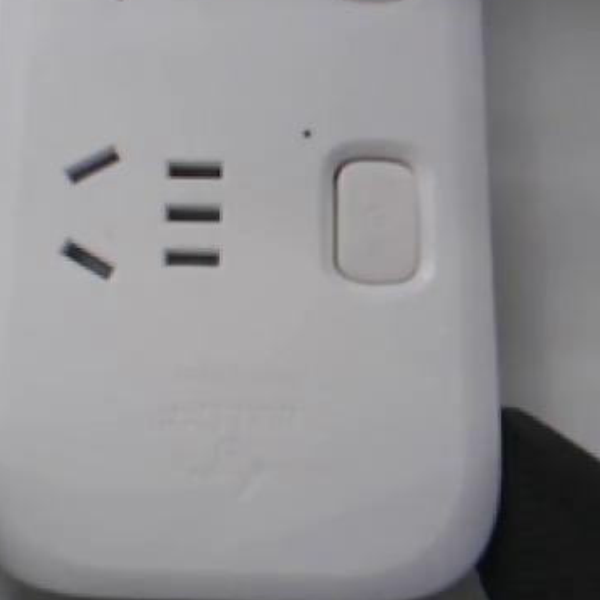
left or right from the fingertips to the switch located at (379, 222): right
remaining stroke from the jaw tips to the switch located at (379, 222): 0.005 m
the switch located at (379, 222) up/down offset (gripper frame): up by 0.041 m
finger-to-power strip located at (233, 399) gap: 0.023 m
